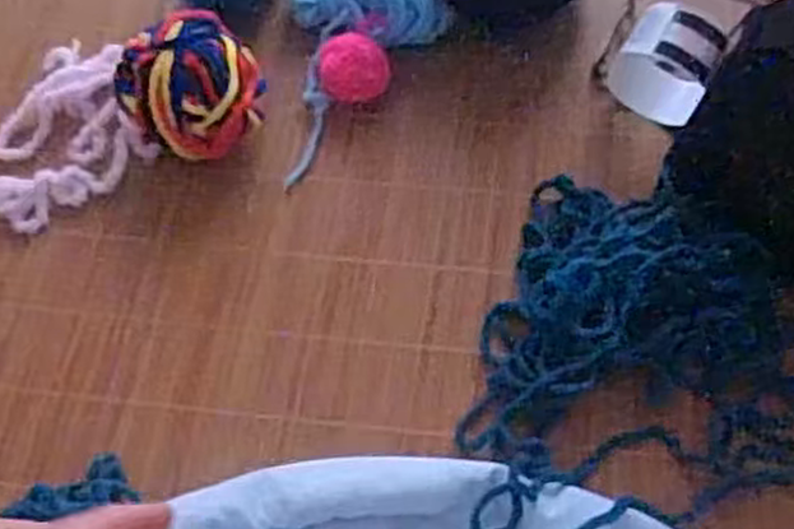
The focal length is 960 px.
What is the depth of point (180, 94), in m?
0.627
